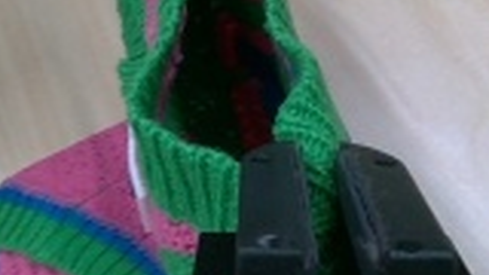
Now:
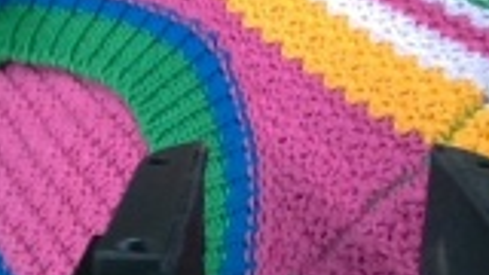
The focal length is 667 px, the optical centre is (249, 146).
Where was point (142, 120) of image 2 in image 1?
hidden
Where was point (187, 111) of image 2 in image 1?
out of view
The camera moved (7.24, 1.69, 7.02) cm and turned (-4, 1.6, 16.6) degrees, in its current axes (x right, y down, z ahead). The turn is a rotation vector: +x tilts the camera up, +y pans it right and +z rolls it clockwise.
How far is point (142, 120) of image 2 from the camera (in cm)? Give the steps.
In image 1: hidden, so can't triangulate
Depth by eye ~ 13.7 cm
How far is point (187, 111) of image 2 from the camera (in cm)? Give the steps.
In image 1: out of view, so can't triangulate
Depth by eye ~ 13.4 cm
